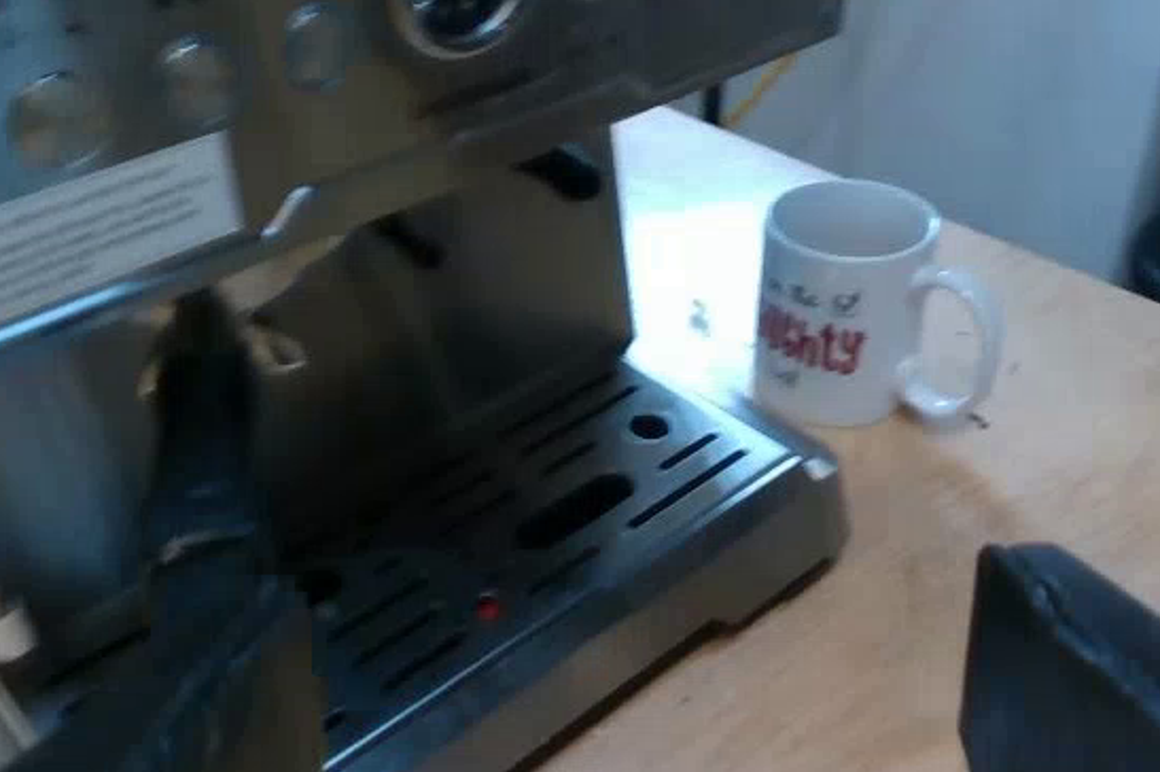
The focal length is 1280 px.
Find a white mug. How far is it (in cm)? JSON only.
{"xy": [821, 293], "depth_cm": 57.9}
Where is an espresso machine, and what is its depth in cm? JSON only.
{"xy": [289, 83], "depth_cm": 29.2}
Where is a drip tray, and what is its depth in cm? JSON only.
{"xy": [618, 522], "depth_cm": 48.0}
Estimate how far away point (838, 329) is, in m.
0.586
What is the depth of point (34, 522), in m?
0.405
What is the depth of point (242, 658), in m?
0.099
